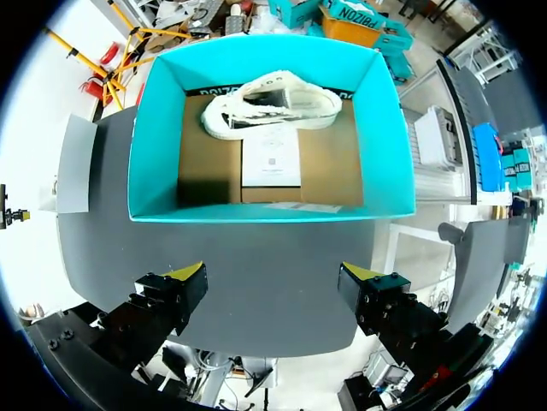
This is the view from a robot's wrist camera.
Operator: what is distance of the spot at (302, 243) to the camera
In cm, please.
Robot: approximately 35.3 centimeters
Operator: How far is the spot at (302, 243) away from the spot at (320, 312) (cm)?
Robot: approximately 17.9 centimeters
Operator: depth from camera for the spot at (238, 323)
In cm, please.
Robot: approximately 35.2 centimeters
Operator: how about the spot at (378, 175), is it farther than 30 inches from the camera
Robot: no
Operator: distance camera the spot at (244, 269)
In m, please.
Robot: approximately 0.351 meters
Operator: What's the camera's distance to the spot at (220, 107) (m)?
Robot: approximately 0.277 meters
